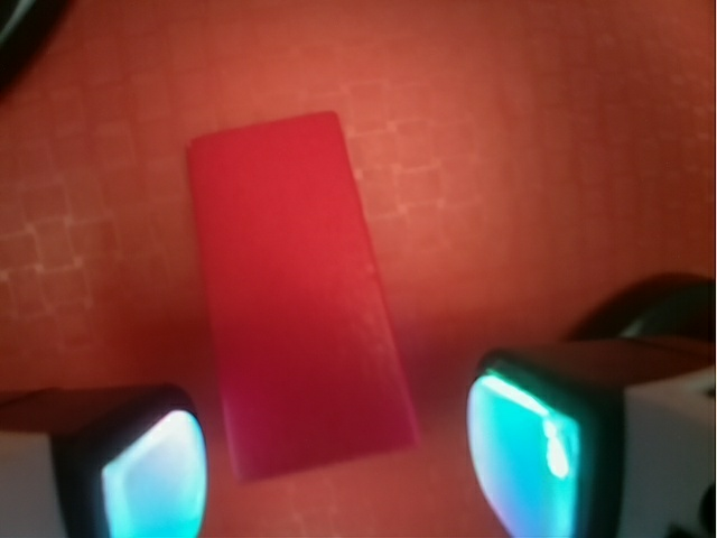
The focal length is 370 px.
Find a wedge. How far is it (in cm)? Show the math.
Location: (295, 293)
Edge pixels: (255, 125), (329, 463)
Apparent span = sqrt((329 - 255)^2 + (463 - 125)^2) = 346 px
True span ≈ 5.8 cm
Distance from the camera = focal length * true span / apparent span = 370 * 5.8 / 346 = 6.2 cm
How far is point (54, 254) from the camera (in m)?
0.068
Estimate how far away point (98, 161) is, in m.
0.067
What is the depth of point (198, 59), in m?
0.068
